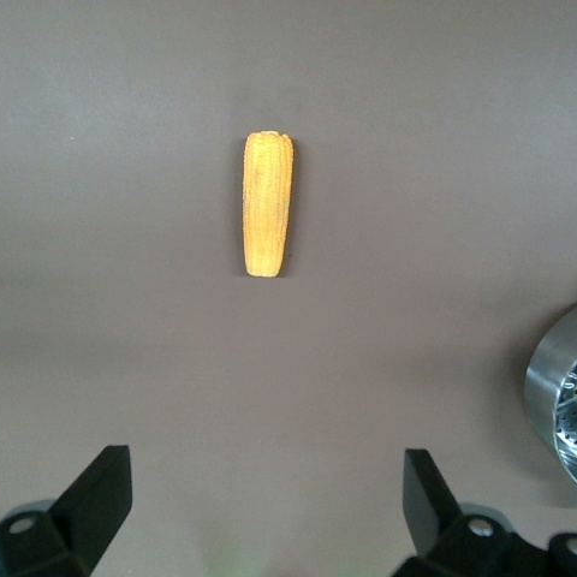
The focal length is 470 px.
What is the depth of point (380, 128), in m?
0.506
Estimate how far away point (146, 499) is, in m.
0.631
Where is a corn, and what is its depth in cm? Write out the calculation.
Position in the image: (268, 156)
Edge pixels: (263, 275), (269, 131)
Size in pixels = sqrt((269 - 263)^2 + (275 - 131)^2) = 144 px
Physical size: about 15.2 cm
Distance = focal length * physical size / size in pixels = 470 * 15.2 / 144 = 49.6 cm
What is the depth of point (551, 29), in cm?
47.7
